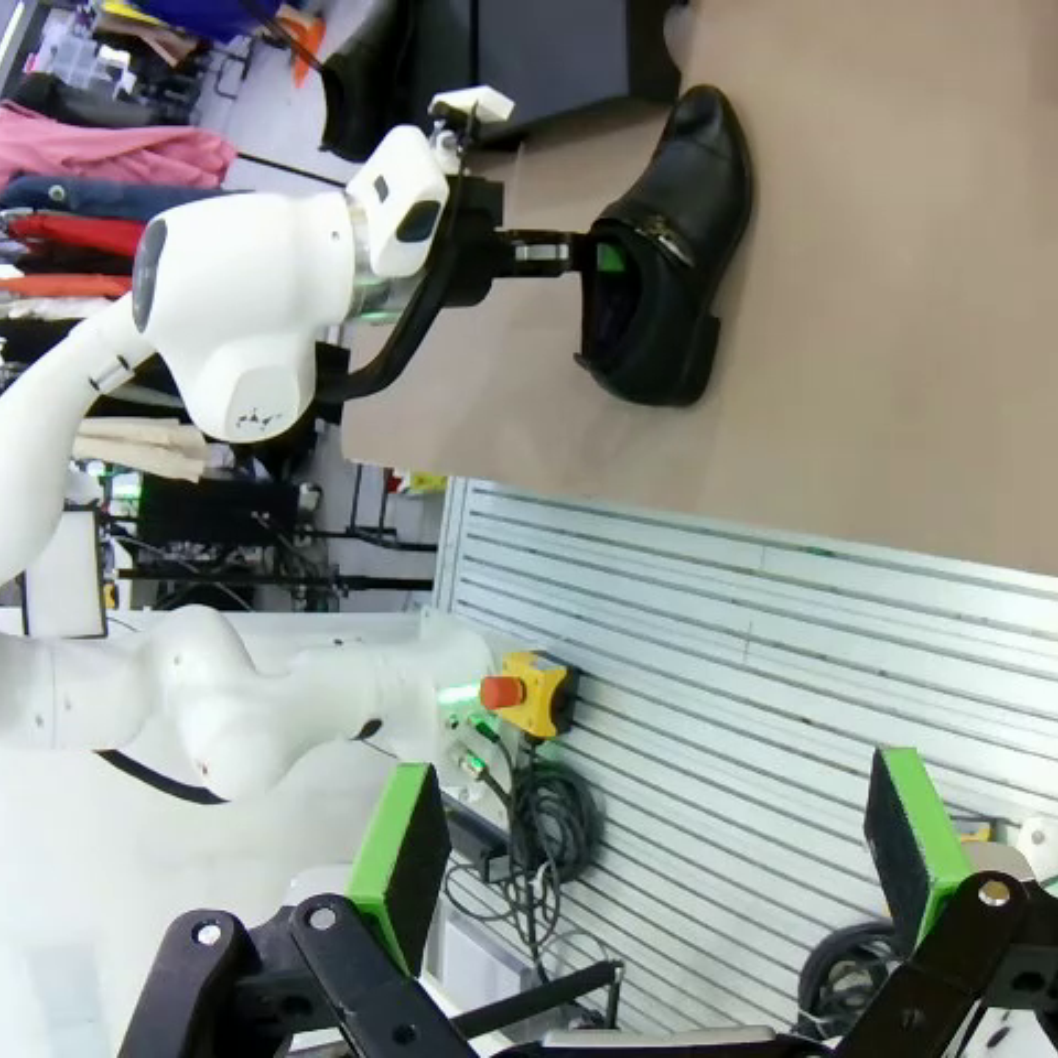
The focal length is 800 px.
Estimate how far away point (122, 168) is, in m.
1.500
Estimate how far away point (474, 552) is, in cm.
102.8
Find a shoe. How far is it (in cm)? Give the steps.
Position in the image: (666, 241)
Endpoints: (595, 225), (730, 259)
Size in pixels = sqrt((730 - 595)^2 + (259 - 225)^2) = 139 px
Real size ≈ 10.4 cm
Depth = focal length * real size / size in pixels = 800 * 10.4 / 139 = 59.9 cm
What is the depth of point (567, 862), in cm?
85.7
